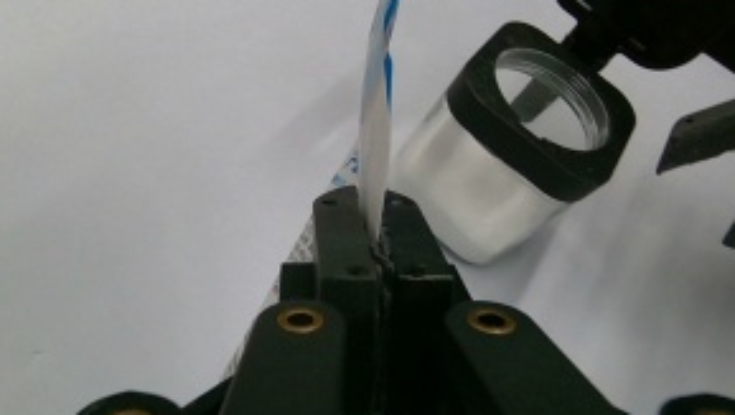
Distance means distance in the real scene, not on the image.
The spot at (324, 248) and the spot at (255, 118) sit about 20.2 cm from each other.
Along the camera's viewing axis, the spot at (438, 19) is 39.5 cm out.
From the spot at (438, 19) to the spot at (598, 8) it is 15.0 cm.
